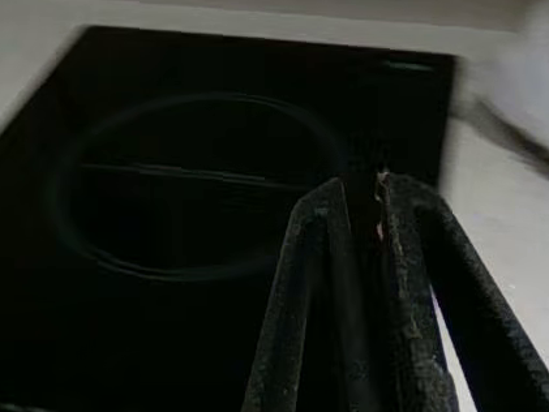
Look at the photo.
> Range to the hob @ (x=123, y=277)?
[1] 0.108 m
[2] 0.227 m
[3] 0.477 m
[3] 0.477 m
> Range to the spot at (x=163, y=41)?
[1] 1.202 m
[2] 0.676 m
[2] 0.676 m
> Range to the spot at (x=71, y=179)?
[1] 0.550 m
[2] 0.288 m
[1] 0.550 m
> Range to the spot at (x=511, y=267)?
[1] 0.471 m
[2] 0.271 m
[1] 0.471 m
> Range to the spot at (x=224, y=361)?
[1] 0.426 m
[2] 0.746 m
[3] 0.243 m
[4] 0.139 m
[1] 0.426 m
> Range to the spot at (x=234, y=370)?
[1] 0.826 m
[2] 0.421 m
[2] 0.421 m
